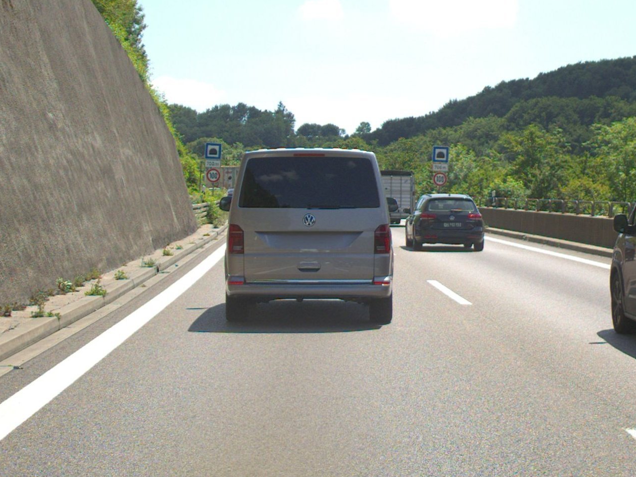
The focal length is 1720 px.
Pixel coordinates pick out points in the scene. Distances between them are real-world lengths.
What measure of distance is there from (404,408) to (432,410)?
200mm

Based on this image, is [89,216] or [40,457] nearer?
[40,457]

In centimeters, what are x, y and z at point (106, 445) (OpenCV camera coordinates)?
(-125, 122, 1023)

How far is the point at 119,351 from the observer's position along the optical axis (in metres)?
15.9

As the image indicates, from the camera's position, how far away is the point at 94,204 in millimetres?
26910

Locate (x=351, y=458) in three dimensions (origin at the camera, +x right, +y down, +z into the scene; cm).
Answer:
(19, 123, 973)

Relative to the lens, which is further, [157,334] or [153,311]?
[153,311]

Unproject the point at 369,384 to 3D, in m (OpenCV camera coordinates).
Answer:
(0.40, 1.14, 13.45)

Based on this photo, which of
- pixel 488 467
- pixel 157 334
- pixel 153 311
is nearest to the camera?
pixel 488 467

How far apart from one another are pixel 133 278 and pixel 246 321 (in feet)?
26.1

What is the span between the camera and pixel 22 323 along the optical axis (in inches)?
691

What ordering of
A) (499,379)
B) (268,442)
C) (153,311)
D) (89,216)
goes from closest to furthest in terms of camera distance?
(268,442) < (499,379) < (153,311) < (89,216)

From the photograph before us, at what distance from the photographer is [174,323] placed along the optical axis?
19.5 m

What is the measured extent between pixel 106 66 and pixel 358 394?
73.8 feet

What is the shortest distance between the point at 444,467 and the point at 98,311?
11.4m

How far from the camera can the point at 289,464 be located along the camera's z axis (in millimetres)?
9667

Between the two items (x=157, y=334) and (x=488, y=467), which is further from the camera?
(x=157, y=334)

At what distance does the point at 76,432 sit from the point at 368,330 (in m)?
8.18

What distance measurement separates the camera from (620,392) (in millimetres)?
13253

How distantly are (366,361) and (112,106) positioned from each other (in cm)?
1939

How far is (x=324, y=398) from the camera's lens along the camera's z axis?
497 inches

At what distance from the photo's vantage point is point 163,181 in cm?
4090

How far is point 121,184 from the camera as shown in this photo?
31307mm
